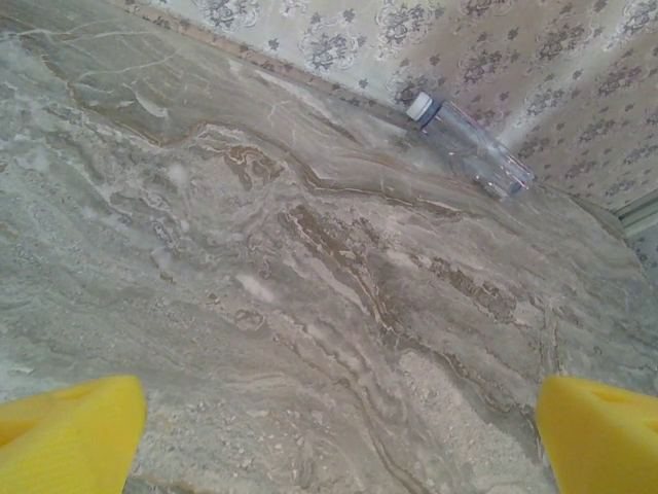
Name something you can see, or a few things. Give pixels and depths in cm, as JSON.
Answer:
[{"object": "bottle", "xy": [468, 144], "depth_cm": 50.4}]

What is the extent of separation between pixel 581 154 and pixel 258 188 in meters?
0.533

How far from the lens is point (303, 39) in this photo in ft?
1.435

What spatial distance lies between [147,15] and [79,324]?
0.312m

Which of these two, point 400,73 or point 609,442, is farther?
point 400,73

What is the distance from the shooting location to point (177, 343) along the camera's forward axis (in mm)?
261

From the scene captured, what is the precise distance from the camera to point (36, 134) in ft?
0.920

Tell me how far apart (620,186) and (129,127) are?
76.7cm

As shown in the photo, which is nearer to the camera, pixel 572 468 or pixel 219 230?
pixel 572 468

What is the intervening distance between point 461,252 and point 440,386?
161mm

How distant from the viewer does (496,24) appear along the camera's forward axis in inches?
17.05

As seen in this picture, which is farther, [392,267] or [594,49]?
[594,49]

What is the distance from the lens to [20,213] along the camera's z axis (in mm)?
251

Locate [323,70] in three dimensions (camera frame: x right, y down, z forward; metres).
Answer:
(-0.013, -0.207, 0.471)

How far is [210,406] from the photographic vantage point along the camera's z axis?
25.3cm

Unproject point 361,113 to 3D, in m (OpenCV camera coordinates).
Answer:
(0.033, -0.161, 0.485)

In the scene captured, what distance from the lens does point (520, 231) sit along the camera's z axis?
534mm

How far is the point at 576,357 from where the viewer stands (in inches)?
18.15
